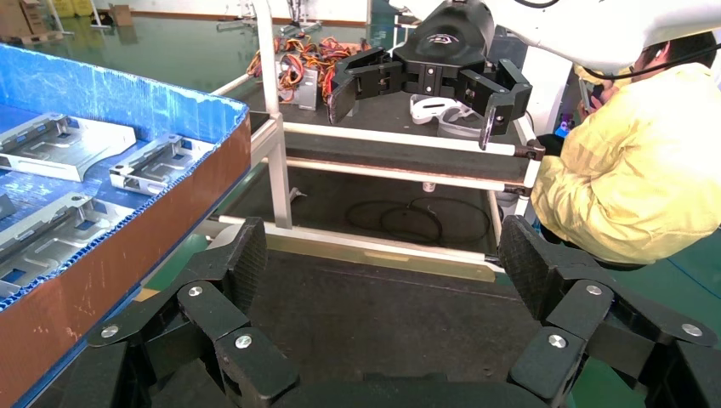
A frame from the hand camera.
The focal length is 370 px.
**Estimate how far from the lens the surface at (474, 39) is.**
roughly 12 in

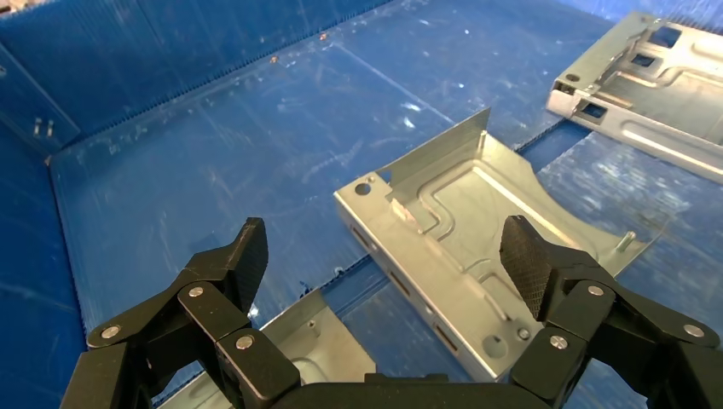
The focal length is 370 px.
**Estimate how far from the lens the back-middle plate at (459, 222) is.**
roughly 8 in

